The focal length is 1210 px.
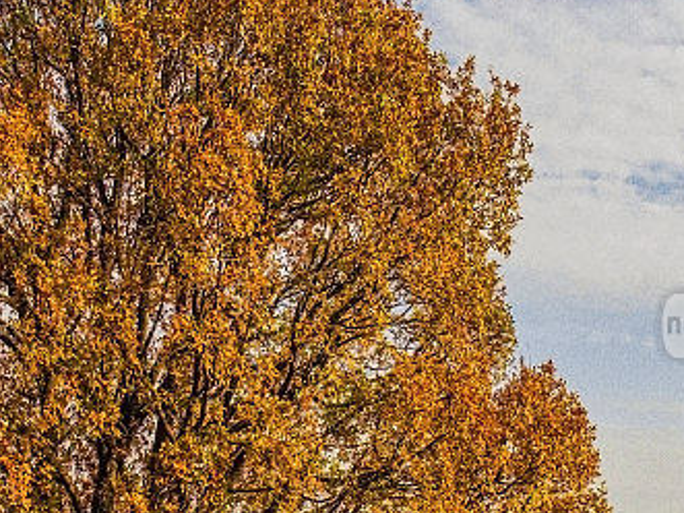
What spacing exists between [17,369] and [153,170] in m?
3.05

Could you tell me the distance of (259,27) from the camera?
16515 mm

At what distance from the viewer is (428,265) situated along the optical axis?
16.1 meters

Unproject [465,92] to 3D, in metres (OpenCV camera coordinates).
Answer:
(1.79, -2.38, 17.91)

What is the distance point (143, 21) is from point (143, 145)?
5.21 ft

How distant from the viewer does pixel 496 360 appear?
1758cm

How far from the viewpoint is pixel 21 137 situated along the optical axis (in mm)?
14181

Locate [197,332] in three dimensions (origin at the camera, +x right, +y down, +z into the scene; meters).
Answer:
(-1.75, 0.91, 14.51)

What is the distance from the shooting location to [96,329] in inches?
582

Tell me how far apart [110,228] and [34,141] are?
59.8 inches

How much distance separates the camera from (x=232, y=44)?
16850 millimetres

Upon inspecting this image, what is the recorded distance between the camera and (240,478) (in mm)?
15423

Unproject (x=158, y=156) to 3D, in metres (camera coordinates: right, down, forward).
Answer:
(-2.36, -1.28, 15.52)

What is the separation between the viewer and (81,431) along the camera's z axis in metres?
14.9

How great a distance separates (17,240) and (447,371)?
578 centimetres

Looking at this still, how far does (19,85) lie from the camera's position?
15481mm

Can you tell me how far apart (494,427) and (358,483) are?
6.34 feet

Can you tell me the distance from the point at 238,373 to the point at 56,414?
7.36 ft
